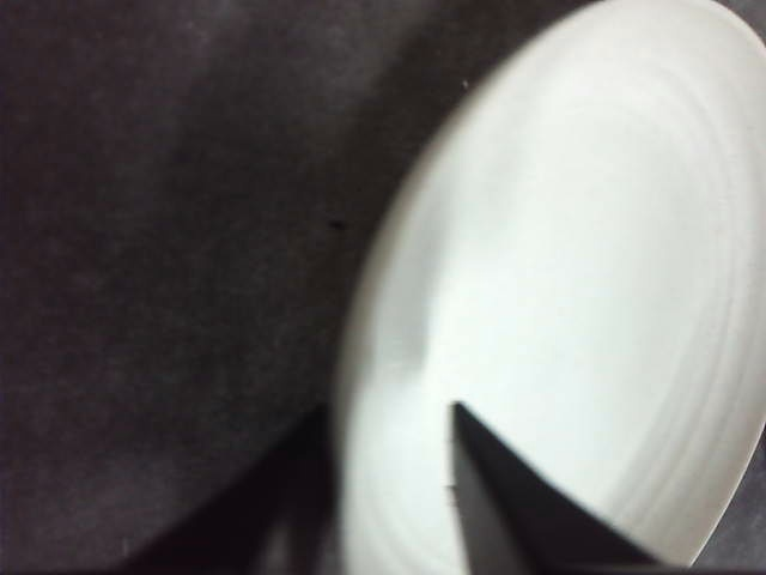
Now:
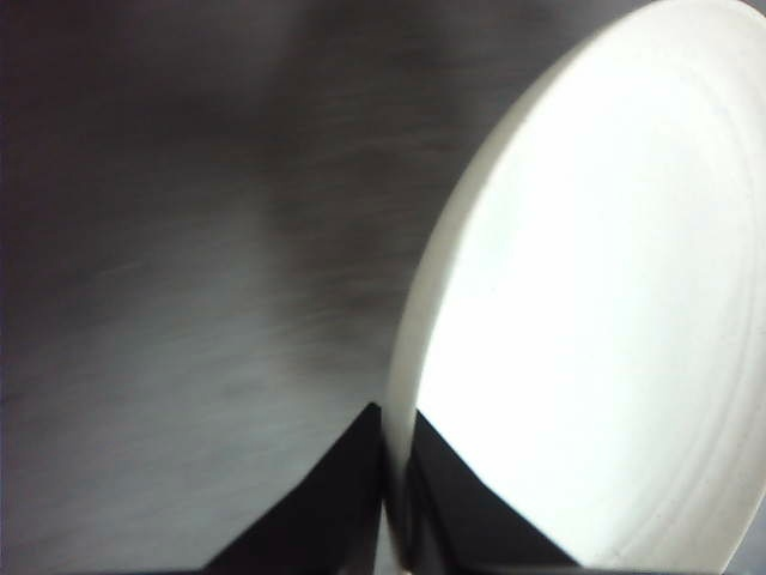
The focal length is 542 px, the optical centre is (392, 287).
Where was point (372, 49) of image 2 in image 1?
out of view
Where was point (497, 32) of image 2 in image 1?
out of view
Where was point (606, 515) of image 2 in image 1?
out of view
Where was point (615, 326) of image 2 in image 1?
out of view
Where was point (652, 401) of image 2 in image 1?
out of view
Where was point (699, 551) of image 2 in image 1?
out of view
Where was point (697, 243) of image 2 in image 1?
out of view
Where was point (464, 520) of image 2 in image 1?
on the gripper
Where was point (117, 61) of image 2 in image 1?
out of view
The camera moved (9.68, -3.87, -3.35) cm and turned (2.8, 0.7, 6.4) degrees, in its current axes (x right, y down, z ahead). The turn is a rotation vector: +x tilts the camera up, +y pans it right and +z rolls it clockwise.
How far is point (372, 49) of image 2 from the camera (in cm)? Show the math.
Match in image 1: out of view, so can't triangulate
Depth by eye ≈ 21.5 cm
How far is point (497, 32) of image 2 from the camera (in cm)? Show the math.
Match in image 1: out of view, so can't triangulate
Depth by eye ≈ 25.0 cm
